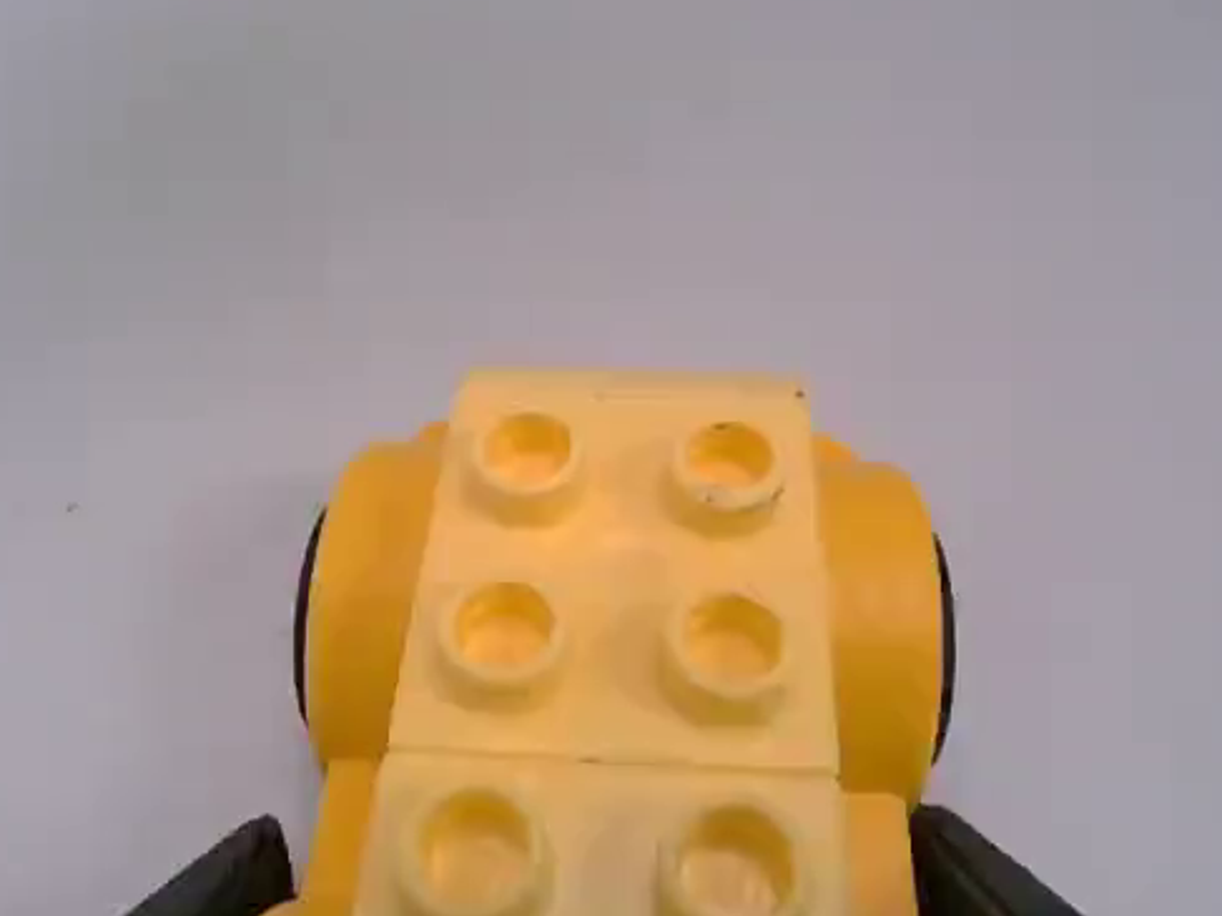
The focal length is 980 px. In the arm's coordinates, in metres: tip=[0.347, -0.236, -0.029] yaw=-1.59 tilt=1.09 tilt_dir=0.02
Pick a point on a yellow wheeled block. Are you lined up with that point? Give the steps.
Yellow wheeled block: pixel (623, 713)
Where the gripper would land if lowered vertically: (595, 866)
Error right in the picture ≈ 0.004 m
Error up in the picture ≈ 0.002 m
Picture right, in the arm's axes = (cos(yaw), sin(yaw)) = (cos(-1.59), sin(-1.59)) = (-0.019, -1.000)
Picture up, in the arm's axes = (-sin(yaw), cos(yaw)) = (1.000, -0.019)
Move = error right * picture right + error up * picture up = 0.004 * (-0.019, -1.000) + 0.002 * (1.000, -0.019) = (0.002, -0.004) m
Goal = tip + move = (0.347, -0.236) + (0.002, -0.004) = (0.349, -0.240) m
Length of the move = sqrt(0.002^2 + (-0.004)^2) = 0.004 m
Lined up (within 0.02 m)? 0.004 < 0.02, so yes
